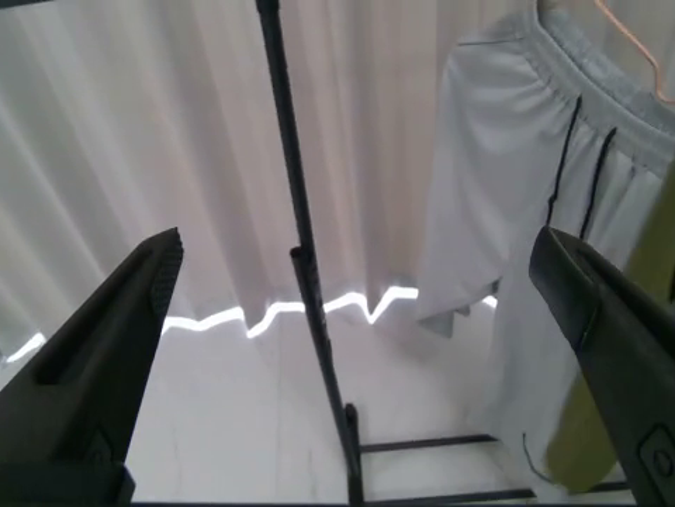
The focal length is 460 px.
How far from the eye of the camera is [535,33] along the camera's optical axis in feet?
1.739

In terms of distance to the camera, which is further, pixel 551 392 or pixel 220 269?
pixel 220 269

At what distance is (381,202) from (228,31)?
64.1 centimetres

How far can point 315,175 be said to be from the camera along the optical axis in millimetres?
1313

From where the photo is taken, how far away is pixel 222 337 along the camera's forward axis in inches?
60.50

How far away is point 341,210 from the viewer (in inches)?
55.72

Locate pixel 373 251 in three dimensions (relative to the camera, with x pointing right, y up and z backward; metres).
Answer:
(0.118, 0.007, -1.520)

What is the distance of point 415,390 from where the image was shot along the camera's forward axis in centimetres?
131.9

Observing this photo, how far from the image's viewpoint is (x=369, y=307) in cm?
156.7

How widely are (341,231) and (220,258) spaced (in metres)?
0.400

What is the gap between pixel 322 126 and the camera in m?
1.215

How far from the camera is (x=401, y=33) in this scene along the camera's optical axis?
3.533 feet

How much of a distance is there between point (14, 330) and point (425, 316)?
58.43 inches

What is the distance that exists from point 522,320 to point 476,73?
1.333 feet

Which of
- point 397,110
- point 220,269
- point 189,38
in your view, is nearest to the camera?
point 189,38

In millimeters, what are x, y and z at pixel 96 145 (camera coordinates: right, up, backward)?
(-629, 281, -1174)

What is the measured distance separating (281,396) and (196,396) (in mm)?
265

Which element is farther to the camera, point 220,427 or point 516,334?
point 220,427

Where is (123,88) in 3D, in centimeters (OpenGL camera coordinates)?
(-51.4, 39.7, -108.3)

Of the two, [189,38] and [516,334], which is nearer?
[516,334]

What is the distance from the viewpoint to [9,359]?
1564mm

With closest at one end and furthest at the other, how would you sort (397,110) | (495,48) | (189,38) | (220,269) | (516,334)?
1. (495,48)
2. (516,334)
3. (189,38)
4. (397,110)
5. (220,269)

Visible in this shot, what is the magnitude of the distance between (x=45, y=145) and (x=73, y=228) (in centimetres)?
27.6
